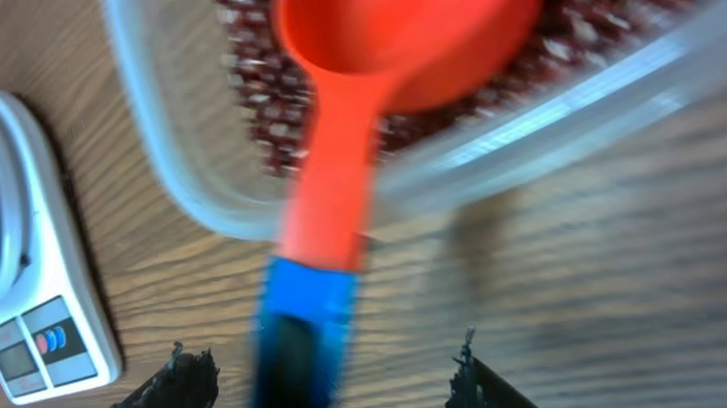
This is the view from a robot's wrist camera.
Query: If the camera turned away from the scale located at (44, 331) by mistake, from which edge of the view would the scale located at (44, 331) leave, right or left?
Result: Left.
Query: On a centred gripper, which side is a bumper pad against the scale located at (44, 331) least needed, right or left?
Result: Right.
